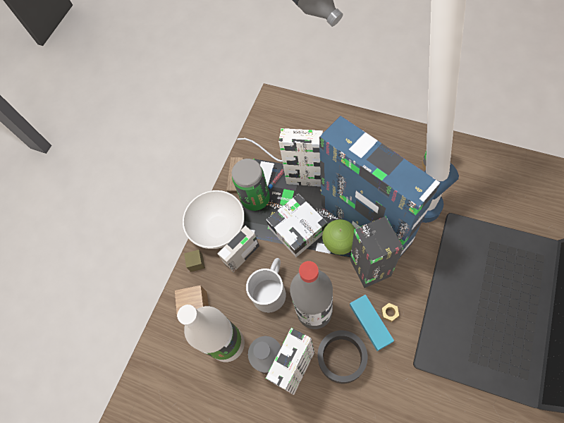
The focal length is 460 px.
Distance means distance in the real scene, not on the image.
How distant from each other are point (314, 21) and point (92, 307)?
1.625 m

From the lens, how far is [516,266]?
972mm

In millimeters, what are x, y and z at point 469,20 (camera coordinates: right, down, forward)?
(873, -886, 2136)

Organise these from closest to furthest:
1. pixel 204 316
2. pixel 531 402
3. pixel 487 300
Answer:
pixel 204 316, pixel 531 402, pixel 487 300

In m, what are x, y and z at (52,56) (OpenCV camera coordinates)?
(-1.145, -0.772, 2.294)

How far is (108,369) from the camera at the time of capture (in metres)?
1.641

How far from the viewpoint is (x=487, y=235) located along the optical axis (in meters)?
1.006

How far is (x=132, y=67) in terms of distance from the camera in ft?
7.269

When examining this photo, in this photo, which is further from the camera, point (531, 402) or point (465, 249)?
point (465, 249)

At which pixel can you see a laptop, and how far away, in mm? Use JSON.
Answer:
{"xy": [496, 313], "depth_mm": 938}

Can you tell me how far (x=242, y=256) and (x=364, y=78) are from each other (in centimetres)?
133.0

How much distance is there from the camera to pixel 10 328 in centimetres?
173.6

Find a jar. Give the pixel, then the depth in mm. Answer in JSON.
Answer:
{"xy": [250, 184], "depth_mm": 976}

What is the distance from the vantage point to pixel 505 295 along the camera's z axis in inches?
37.38

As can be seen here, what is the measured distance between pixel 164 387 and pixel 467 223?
0.739 m

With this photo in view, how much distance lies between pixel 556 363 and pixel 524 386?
0.074m

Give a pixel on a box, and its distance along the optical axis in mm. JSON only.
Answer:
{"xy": [291, 361], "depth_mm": 767}

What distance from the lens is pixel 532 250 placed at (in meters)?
0.983

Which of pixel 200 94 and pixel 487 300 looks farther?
pixel 200 94

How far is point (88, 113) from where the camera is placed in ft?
6.969
